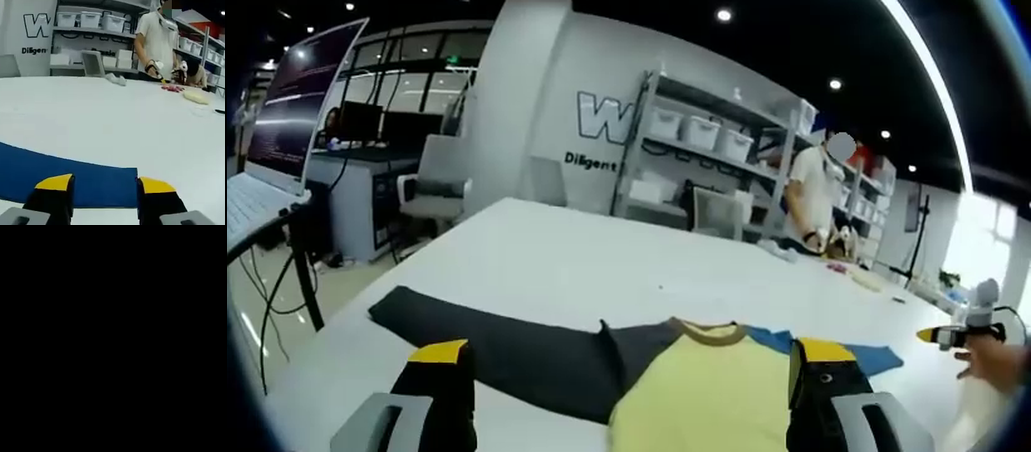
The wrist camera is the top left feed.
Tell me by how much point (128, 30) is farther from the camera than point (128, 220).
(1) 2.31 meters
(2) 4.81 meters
1

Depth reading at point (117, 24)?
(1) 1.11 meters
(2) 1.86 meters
2

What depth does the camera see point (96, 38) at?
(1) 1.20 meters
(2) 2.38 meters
2

